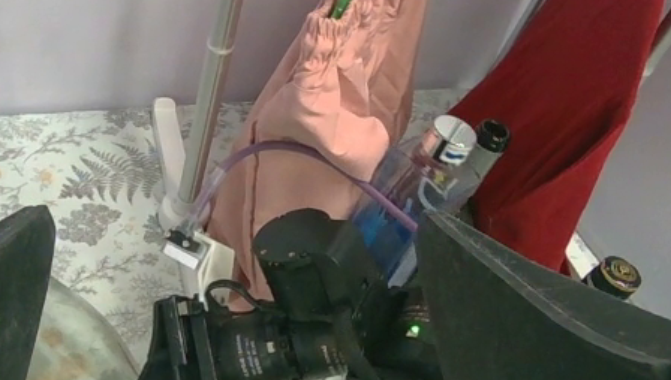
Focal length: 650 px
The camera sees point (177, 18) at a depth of seventy-six centimetres.
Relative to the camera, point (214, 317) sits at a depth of forty-seven centimetres.
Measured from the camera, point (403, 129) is eighty-eight centimetres away.
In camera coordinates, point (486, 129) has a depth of fifty-four centimetres.
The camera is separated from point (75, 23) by seventy-one centimetres.
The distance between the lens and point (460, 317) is thirteen centimetres.
